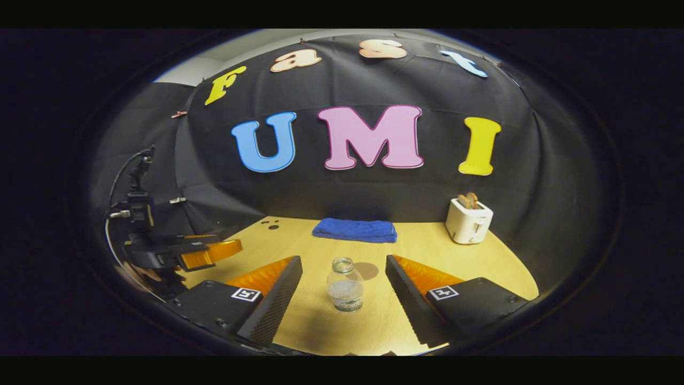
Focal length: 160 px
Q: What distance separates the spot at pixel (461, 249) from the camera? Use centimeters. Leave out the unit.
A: 46.2
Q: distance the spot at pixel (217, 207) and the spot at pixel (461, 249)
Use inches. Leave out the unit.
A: 45.8
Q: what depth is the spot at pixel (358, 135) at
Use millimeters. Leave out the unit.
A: 543
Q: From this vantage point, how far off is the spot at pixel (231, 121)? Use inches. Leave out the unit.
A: 18.7
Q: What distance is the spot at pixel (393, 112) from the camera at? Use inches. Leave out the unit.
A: 18.1
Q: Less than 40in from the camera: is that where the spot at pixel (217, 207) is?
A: Yes
